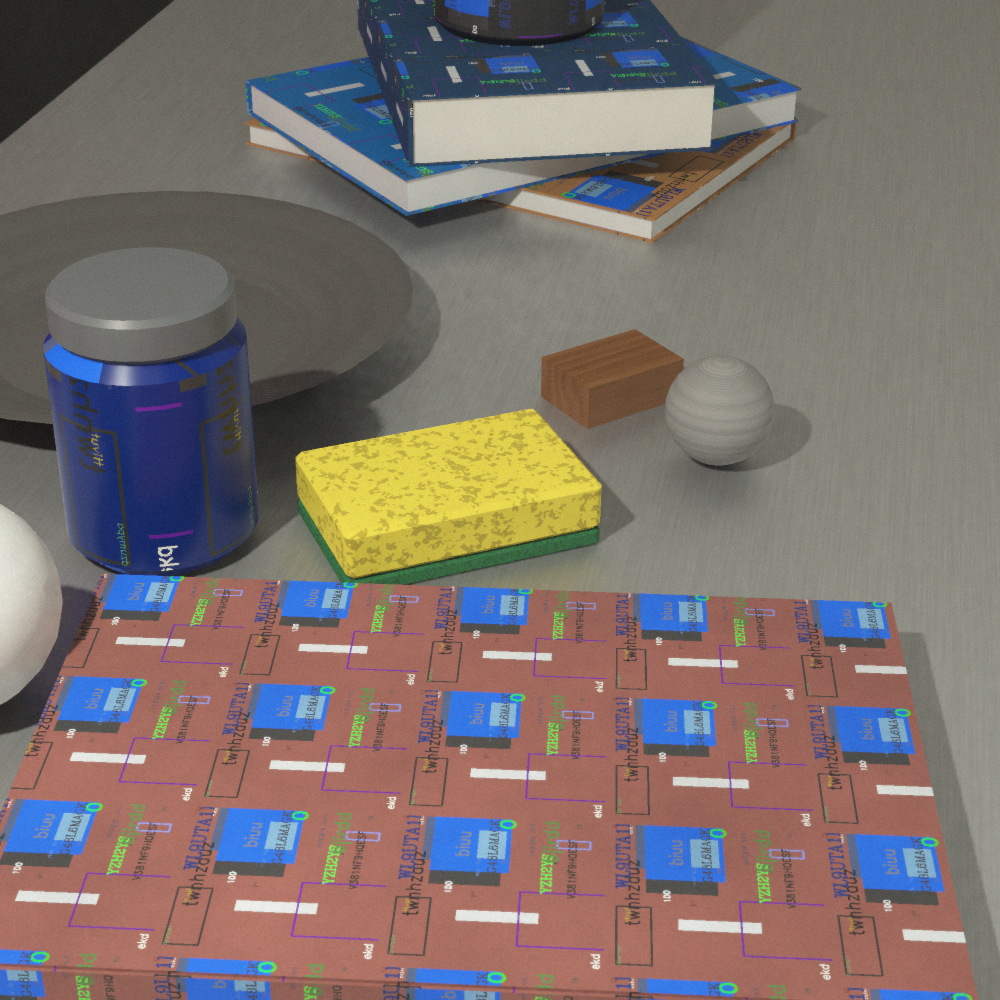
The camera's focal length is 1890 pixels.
From the camera, how far is pixel (89, 565)?
1: 0.634 m
2: 1.104 m
=> 1
Along the camera's viewing axis, how much farther is the book at (537, 88) than the ball at (719, 410)?
1: 0.376 m
2: 1.431 m
3: 0.193 m
4: 0.734 m
=> 3
what depth is pixel (144, 749) at
1: 0.747 m
2: 0.520 m
3: 1.074 m
=> 2
Let me know the depth of pixel (95, 670).
1: 0.551 m
2: 0.993 m
3: 3.220 m
4: 1.788 m
=> 1
Can you see whether pixel (866, 514) or pixel (48, 861) is farther from the camera?
1: pixel (48, 861)
2: pixel (866, 514)
=> 2
